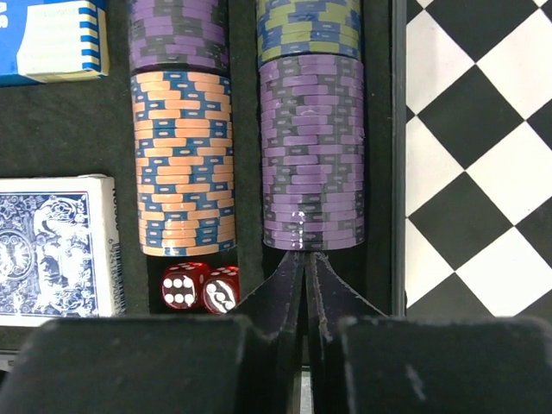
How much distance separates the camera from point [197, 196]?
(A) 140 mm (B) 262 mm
(A)
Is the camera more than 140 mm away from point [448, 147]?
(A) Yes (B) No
(A)
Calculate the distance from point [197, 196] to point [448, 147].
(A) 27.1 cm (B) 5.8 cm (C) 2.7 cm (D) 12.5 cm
(D)
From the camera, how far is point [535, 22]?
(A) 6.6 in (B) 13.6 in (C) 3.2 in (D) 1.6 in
(A)
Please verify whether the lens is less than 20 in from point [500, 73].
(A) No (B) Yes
(B)
